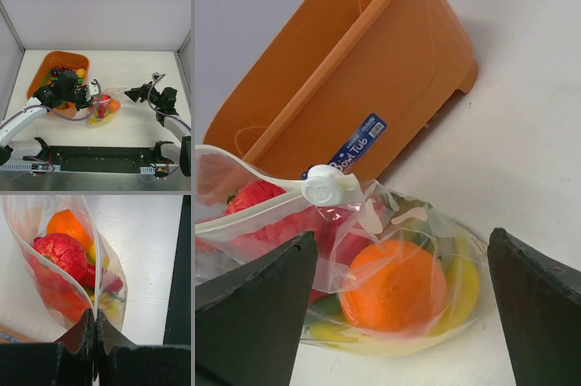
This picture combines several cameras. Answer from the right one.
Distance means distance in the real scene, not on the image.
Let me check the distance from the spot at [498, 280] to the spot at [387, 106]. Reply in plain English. That's roughly 29 cm.
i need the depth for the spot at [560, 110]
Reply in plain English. Close to 33 cm.
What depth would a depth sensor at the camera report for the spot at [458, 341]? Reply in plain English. Estimated at 29 cm.
